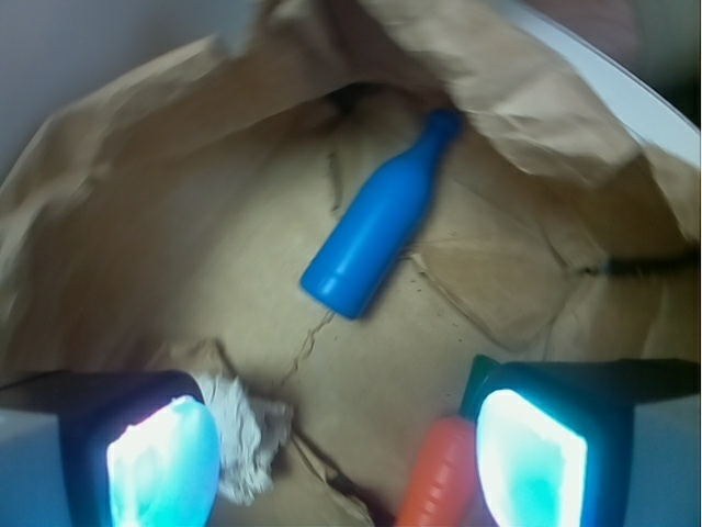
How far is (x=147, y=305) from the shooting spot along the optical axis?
0.616ft

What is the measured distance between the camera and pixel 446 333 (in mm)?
184

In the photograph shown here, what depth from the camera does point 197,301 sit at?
195 millimetres

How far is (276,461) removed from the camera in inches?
6.89

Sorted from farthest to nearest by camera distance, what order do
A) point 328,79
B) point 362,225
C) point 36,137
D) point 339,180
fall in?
point 339,180 → point 362,225 → point 328,79 → point 36,137

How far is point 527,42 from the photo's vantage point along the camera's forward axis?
0.093 meters

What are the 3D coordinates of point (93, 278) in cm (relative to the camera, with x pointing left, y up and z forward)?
(11.1, -0.4, 16.2)

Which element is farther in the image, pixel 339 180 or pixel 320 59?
pixel 339 180

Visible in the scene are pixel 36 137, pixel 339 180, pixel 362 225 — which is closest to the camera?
pixel 36 137

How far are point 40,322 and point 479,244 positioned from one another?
8.14 inches

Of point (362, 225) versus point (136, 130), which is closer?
point (136, 130)

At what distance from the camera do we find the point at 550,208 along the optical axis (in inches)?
6.80

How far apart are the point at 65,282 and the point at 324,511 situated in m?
0.158

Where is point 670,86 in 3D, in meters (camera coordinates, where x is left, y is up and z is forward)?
(-0.320, 0.173, 0.300)

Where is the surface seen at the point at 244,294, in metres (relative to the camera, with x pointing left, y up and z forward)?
(0.048, -0.014, 0.195)

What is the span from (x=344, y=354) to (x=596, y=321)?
0.390 feet

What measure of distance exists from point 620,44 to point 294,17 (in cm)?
34.7

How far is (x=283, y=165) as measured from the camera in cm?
20.0

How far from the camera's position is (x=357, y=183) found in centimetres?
19.5

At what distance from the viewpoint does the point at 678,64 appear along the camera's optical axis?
27.8cm

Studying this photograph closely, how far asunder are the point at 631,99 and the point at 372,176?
0.550 ft

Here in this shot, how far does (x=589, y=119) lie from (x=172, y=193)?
171mm

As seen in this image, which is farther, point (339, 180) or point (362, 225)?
point (339, 180)
